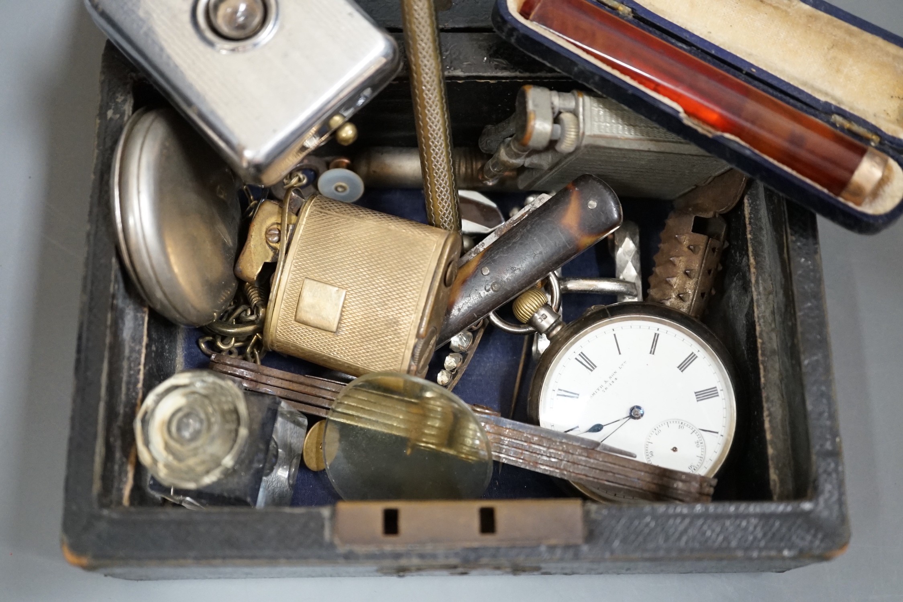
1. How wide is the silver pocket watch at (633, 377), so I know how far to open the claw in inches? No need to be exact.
Approximately 2 in.
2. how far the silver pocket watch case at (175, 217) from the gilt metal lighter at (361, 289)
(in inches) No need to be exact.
The distance is about 2 in.
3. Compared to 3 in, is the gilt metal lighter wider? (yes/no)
no
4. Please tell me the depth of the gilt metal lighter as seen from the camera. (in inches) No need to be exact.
I'd say 11 in.
